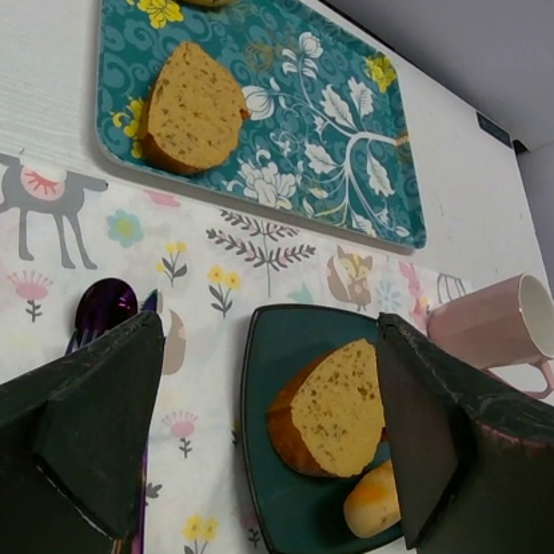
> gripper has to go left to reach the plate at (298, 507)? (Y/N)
N
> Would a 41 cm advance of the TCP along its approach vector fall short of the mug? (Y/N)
N
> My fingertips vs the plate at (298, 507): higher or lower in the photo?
Higher
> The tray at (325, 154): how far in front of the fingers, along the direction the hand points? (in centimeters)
About 34.4 cm
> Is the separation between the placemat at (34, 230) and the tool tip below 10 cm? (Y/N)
N
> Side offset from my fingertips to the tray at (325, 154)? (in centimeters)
4.2 cm right
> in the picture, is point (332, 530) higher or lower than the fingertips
Lower
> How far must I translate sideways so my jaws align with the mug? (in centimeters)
20.6 cm right
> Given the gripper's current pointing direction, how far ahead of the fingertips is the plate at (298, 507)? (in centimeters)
About 1.8 cm
